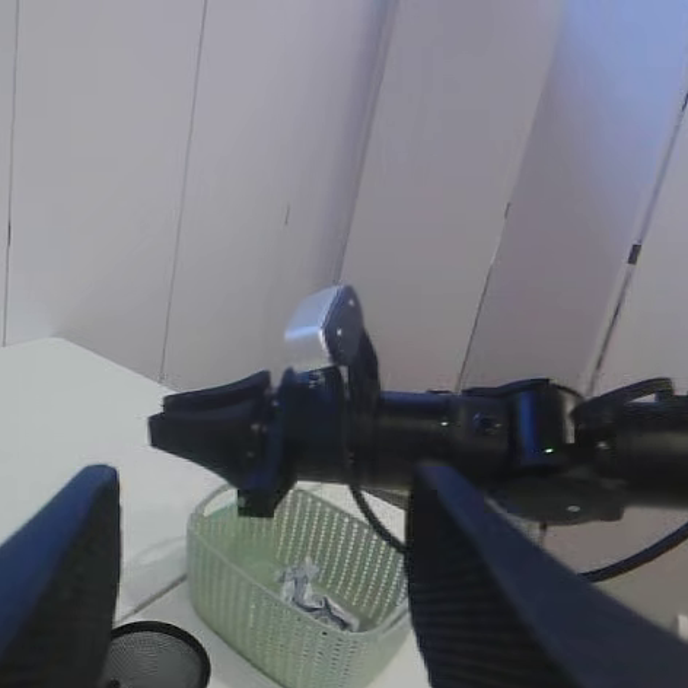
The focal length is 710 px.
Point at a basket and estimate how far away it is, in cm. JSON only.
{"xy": [319, 662], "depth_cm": 59.5}
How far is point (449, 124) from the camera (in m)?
1.95
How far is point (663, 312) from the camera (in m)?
1.74
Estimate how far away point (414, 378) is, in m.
2.18
